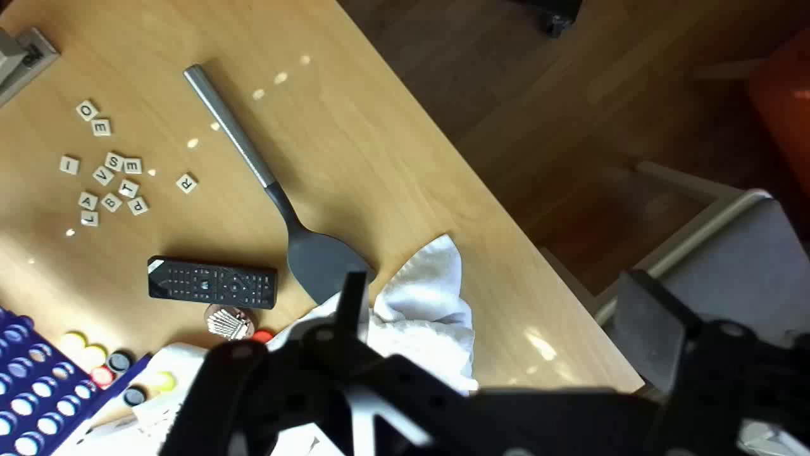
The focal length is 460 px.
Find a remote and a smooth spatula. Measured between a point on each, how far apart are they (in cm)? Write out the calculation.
Remote: pixel (184, 280), depth: about 59.2 cm
Smooth spatula: pixel (321, 258), depth: about 58.9 cm
Offset across the image: about 17.8 cm
Depth offset = 59.2 - 58.9 = 0.3 cm
Total distance = sqrt(offset across the image^2 + depth offset^2) = sqrt(17.8^2 + 0.3^2) = 17.8 cm
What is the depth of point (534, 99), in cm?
133.5
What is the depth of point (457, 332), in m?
0.587
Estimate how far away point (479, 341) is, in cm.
66.2
